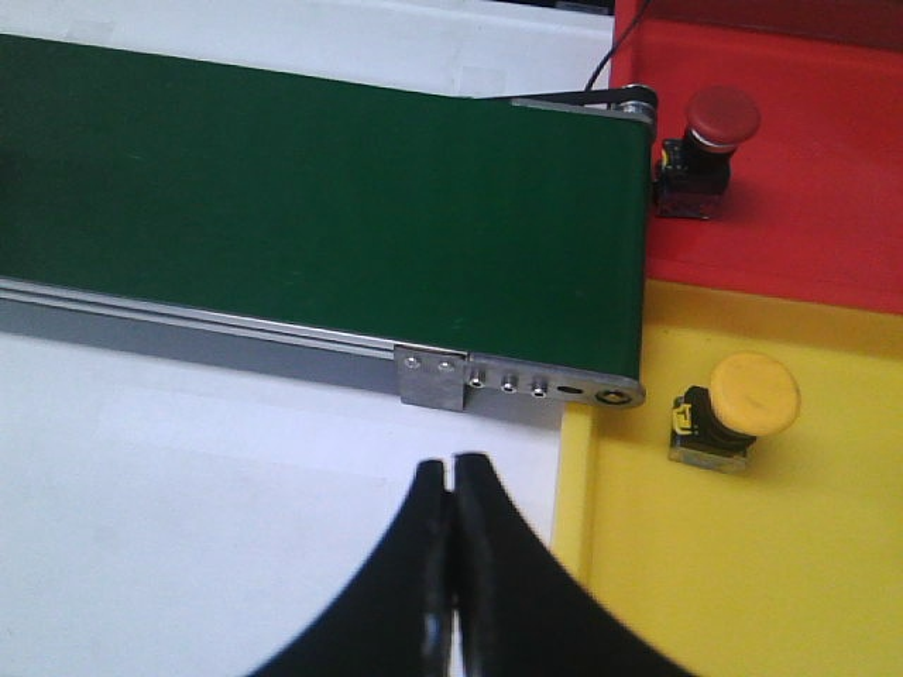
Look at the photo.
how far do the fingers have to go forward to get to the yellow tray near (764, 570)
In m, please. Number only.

0.18

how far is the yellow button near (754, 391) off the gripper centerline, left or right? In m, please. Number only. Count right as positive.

0.13

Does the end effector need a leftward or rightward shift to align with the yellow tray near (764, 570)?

right

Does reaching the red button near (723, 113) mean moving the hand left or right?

right

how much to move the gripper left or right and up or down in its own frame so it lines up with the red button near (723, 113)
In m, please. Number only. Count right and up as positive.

[0.14, 0.04]

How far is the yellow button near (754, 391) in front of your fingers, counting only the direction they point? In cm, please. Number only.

17

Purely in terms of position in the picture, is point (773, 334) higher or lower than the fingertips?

higher

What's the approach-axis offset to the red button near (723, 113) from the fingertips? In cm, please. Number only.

28

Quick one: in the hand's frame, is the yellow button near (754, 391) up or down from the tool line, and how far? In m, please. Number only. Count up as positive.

-0.06

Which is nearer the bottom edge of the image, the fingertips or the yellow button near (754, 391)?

the fingertips

